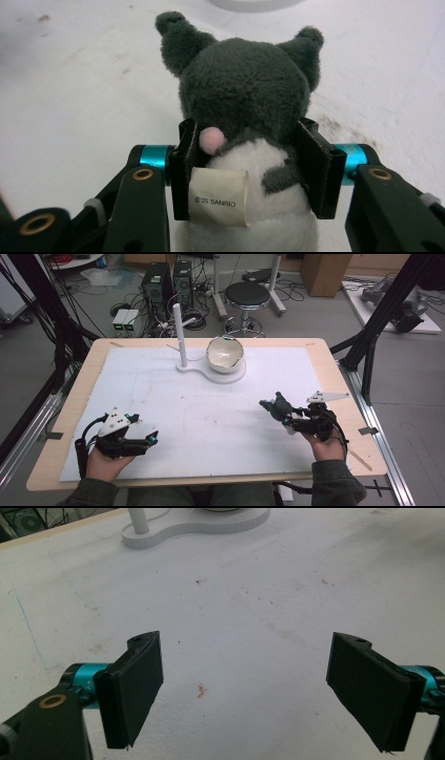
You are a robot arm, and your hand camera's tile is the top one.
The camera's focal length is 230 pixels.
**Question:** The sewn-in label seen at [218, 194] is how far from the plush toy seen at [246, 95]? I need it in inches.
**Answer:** Roughly 1.3 inches.

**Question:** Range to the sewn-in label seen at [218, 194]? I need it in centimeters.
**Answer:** Roughly 6.7 centimeters.

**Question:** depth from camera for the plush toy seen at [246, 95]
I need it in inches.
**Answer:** Roughly 3.0 inches.

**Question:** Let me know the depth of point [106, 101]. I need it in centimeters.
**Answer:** Roughly 24.1 centimeters.

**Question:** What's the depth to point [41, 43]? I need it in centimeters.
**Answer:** Roughly 33.1 centimeters.

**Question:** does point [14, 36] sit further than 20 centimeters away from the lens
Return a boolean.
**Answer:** True

